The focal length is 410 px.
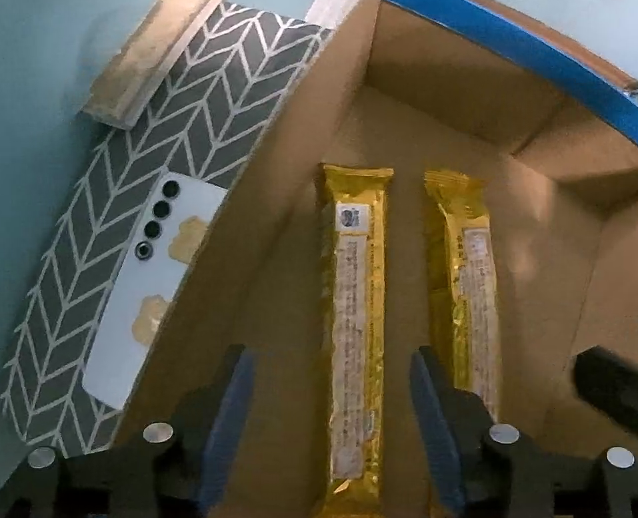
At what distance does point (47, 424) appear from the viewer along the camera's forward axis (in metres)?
0.223

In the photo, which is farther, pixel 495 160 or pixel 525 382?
pixel 495 160

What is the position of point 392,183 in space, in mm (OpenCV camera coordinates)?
(48, -49, 261)

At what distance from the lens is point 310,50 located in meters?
0.281

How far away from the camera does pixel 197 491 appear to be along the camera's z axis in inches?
2.60

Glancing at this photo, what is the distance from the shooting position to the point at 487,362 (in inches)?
8.33

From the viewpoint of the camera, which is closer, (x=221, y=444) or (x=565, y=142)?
(x=221, y=444)

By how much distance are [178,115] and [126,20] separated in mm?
83

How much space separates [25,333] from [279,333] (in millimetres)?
187

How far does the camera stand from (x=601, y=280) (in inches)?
9.41

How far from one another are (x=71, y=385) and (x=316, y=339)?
0.556 feet

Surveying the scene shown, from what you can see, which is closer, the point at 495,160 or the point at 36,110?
the point at 36,110

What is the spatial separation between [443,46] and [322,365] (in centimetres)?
19.4

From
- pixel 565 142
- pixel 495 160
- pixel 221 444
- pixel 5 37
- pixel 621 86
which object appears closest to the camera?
pixel 221 444

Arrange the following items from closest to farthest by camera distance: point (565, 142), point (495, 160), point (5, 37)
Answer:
1. point (5, 37)
2. point (565, 142)
3. point (495, 160)

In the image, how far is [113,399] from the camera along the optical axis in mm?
229

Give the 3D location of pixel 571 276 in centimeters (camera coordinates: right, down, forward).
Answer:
(18.0, 1.4, 25.3)

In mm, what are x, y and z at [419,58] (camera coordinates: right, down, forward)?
(61, -122, 222)

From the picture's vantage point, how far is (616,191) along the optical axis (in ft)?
0.761

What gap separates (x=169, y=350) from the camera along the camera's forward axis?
0.151 m

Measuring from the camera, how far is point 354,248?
8.76 inches

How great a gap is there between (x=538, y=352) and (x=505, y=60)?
0.187 metres

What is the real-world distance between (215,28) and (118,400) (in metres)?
0.286
